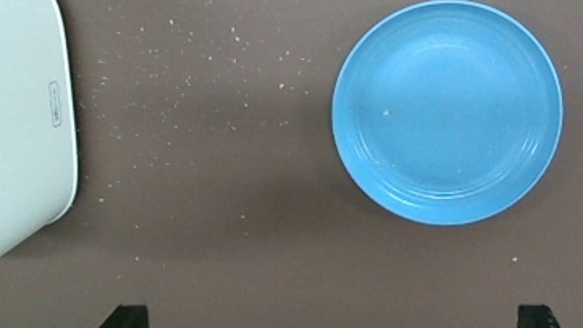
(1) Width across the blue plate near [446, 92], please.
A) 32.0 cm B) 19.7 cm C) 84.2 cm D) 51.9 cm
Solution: B)
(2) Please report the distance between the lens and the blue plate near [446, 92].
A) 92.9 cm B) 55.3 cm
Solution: B)
